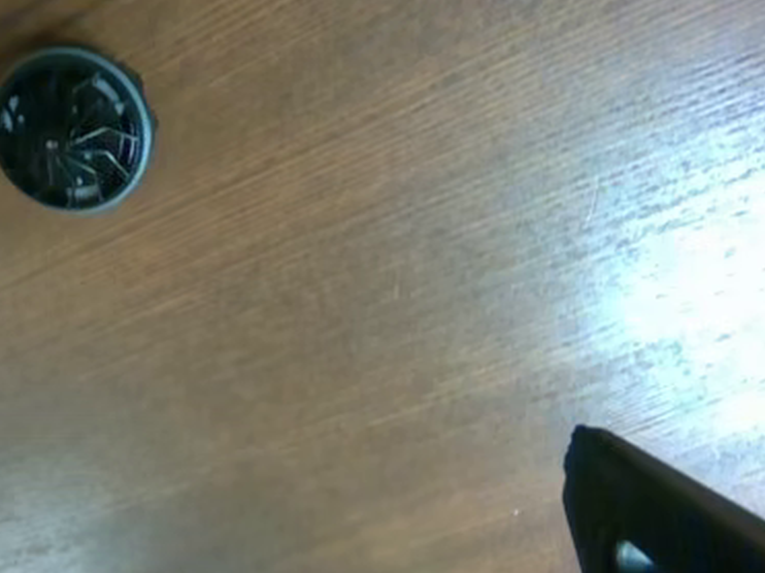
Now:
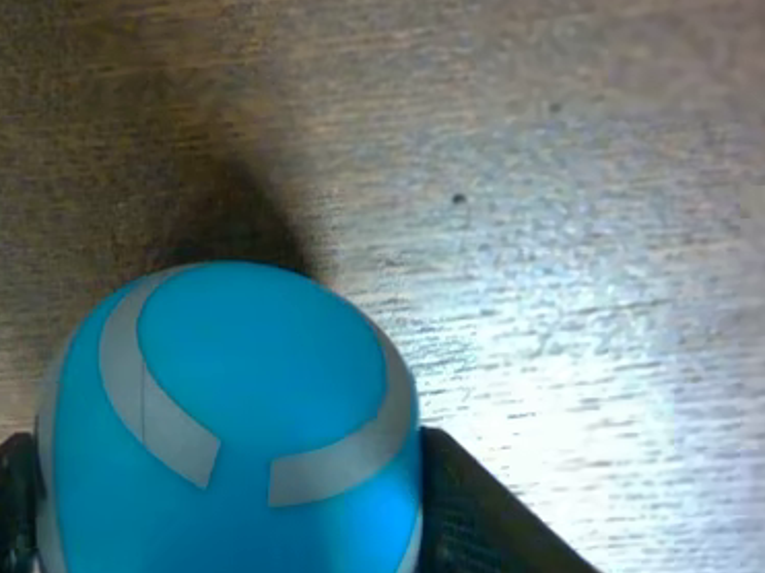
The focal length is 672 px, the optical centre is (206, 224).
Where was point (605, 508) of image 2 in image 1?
out of view
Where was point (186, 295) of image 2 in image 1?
out of view
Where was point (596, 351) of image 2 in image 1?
out of view
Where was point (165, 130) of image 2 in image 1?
out of view
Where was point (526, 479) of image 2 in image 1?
out of view
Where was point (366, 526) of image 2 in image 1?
out of view
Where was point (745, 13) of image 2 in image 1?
out of view
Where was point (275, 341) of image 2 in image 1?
out of view
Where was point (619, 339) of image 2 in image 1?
out of view
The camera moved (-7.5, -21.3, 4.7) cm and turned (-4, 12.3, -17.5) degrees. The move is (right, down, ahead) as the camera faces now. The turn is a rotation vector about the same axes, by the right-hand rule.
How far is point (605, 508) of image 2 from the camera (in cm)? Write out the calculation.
In image 1: out of view, so can't triangulate
Depth by eye ≈ 13.6 cm
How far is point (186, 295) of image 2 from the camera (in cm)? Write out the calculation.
In image 1: out of view, so can't triangulate
Depth by eye ≈ 8.9 cm
